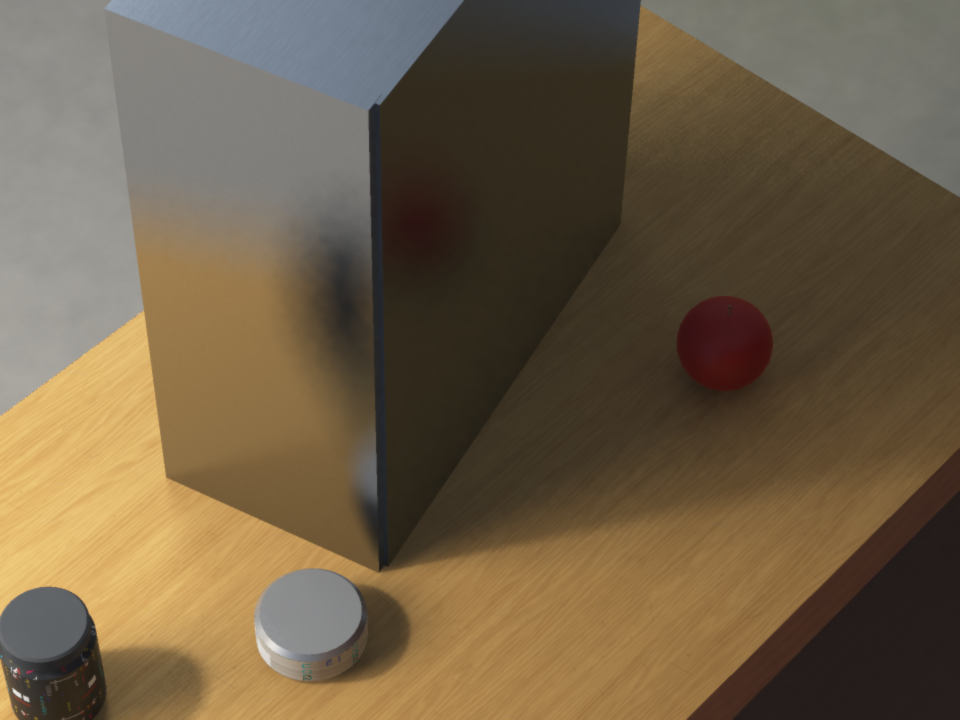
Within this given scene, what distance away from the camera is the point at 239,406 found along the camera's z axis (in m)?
1.823

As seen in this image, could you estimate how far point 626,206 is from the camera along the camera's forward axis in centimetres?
215.4

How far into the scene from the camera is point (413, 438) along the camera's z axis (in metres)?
1.833

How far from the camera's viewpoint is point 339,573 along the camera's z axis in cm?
189.2

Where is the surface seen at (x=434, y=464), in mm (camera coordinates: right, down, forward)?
(-36, 82, 1906)

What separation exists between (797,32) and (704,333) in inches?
58.42

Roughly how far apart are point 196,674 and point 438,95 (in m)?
0.505

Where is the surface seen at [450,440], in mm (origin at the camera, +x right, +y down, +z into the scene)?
(-23, 64, 1921)

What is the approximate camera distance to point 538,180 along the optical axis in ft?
6.148

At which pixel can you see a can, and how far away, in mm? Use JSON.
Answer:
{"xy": [311, 624], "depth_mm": 1819}

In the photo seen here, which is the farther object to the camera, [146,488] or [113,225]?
[113,225]

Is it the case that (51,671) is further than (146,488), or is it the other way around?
(146,488)

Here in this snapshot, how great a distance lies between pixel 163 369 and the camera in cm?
183.9

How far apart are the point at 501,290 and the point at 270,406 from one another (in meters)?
0.214

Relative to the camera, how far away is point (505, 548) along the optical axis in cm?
191.1

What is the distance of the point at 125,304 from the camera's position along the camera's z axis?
3.021m

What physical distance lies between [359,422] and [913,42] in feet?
5.924

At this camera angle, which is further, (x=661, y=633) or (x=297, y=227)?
(x=661, y=633)
